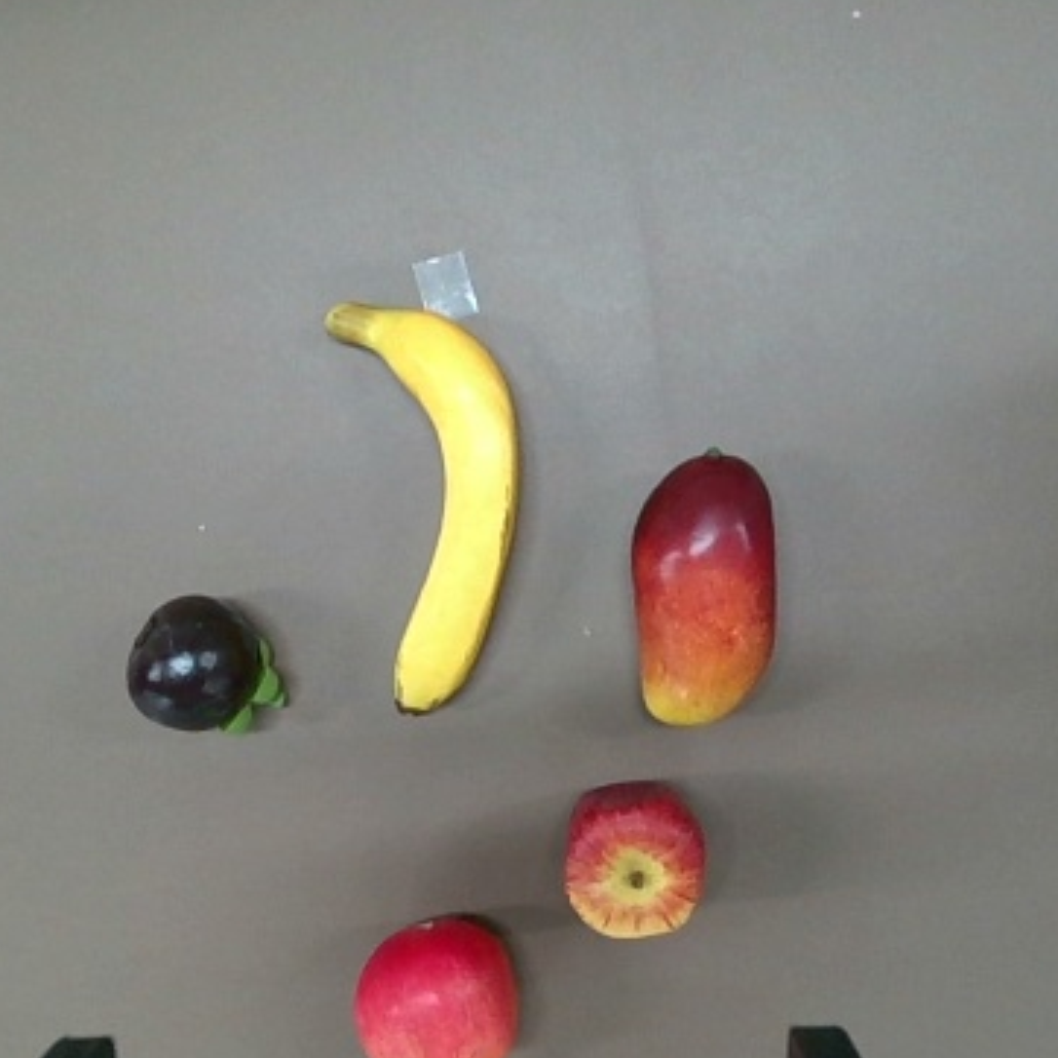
Is the fruit located at (702, 530) wider than what fits between fingers that open to 10 cm? -> no
Measured from the camera's view, what's the offset of the fruit located at (702, 530) from the banana located at (454, 381) in left/right, up/down and forward/back? -> right by 10.5 cm, down by 6.7 cm, back by 1.9 cm
